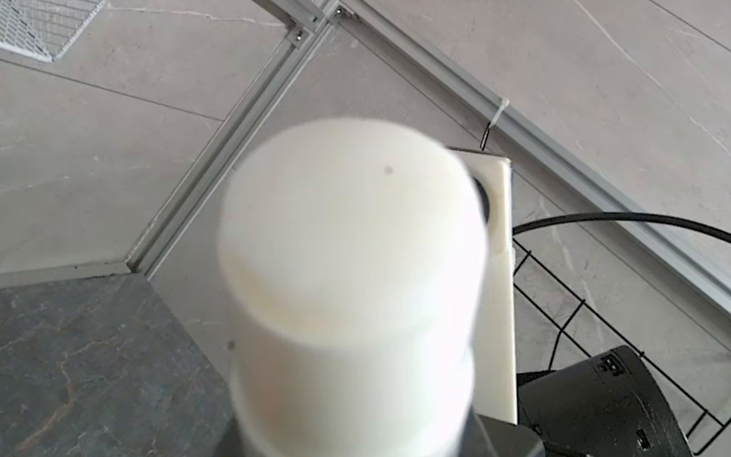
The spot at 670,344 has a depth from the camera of 0.668 m.
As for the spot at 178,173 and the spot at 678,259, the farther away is the spot at 178,173.
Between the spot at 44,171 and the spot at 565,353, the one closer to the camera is the spot at 44,171.
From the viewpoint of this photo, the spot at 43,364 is 0.594 m away.
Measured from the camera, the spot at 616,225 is 0.671 m away.
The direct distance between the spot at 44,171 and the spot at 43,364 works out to 0.181 m.
